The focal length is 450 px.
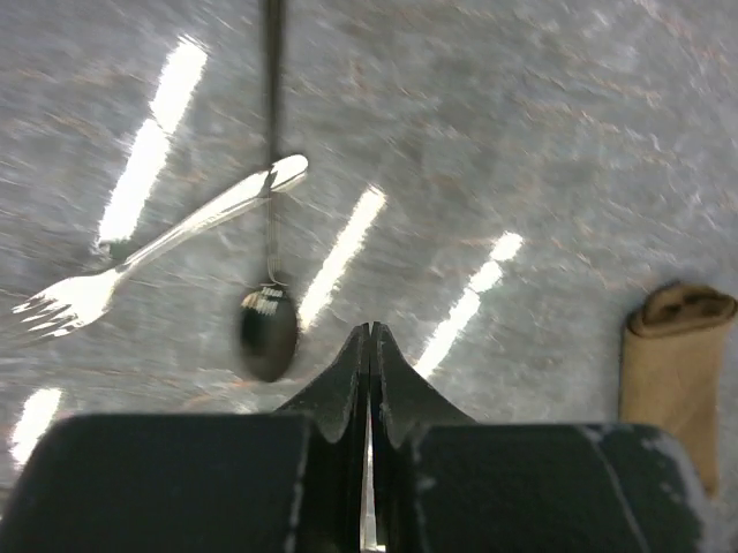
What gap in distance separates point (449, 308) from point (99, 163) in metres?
0.21

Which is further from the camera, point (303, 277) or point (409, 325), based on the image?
point (409, 325)

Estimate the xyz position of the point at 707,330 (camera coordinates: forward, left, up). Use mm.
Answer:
(312, -232, -36)

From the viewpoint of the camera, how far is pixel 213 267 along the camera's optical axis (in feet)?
0.80

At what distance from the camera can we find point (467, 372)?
32.2 centimetres

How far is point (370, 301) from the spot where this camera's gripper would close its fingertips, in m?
0.13

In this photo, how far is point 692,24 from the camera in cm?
24.9

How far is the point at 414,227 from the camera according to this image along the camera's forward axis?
0.860 feet

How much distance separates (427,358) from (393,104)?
165mm

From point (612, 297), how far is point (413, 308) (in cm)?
15.3

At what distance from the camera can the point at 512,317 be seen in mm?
310

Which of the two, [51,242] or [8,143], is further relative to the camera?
[51,242]

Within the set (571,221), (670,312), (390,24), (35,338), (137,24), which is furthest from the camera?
(670,312)

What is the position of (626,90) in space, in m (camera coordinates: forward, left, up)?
(0.257, -0.144, 0.108)

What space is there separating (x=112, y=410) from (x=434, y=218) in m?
0.22

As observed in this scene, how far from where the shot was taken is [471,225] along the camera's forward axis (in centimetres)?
27.0

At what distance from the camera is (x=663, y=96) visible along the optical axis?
0.866 feet

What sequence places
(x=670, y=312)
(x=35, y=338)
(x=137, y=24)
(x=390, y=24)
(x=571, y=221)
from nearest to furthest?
(x=137, y=24) < (x=390, y=24) < (x=35, y=338) < (x=571, y=221) < (x=670, y=312)

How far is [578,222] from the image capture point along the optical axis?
289mm

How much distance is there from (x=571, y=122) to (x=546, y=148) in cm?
2.0

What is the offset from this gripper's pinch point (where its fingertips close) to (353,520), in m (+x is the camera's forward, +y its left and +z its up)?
(-0.084, 0.002, -0.017)

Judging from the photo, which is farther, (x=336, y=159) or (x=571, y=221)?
(x=571, y=221)

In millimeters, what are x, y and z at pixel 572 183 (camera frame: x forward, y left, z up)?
(275, -120, 58)

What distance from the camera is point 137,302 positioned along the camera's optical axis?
9.49 inches

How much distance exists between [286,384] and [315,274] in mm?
79

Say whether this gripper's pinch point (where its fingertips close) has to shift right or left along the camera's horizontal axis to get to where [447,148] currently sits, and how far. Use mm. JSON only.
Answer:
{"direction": "right", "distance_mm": 41}

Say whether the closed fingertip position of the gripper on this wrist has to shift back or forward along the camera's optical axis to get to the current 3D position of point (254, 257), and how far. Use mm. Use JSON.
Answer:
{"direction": "forward", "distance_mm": 97}
